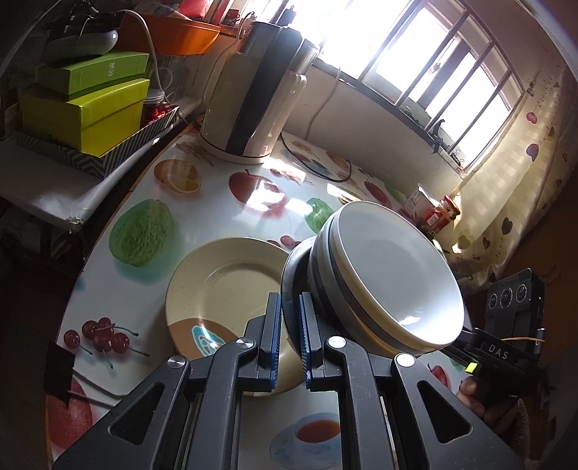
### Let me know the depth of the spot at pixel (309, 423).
6.3 inches

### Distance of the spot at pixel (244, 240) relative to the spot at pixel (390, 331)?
6.5 inches

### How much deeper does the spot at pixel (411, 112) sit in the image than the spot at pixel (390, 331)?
18.0 inches

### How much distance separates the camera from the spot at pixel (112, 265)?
6.5 inches

